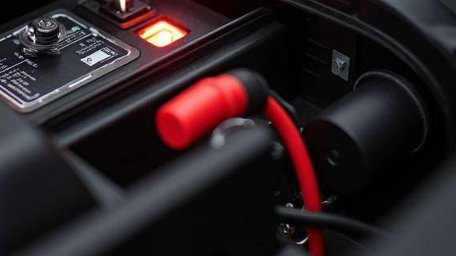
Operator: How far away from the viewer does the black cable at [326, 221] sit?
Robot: From where the picture was taken, the black cable at [326, 221] is about 60.3cm away.
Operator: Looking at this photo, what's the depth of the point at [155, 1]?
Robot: The range from the camera to the point at [155, 1] is 71.2cm.
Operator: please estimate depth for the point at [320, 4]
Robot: The camera is separated from the point at [320, 4] by 65.1cm.
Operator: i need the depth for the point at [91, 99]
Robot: The point at [91, 99] has a depth from the camera of 62.4cm.
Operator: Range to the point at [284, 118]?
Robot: The photo places the point at [284, 118] at a depth of 60.9cm.
